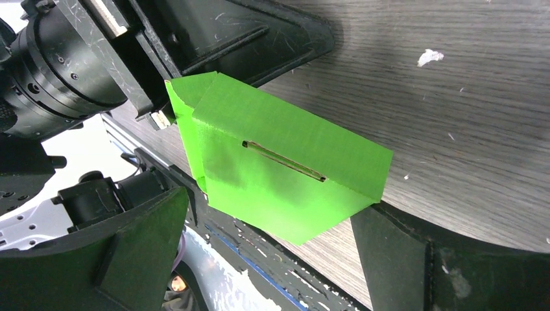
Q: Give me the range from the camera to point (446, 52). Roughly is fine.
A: about 117 mm
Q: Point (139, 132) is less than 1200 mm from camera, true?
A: yes
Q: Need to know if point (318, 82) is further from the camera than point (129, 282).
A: yes
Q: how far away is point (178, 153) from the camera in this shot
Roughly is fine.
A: about 393 mm
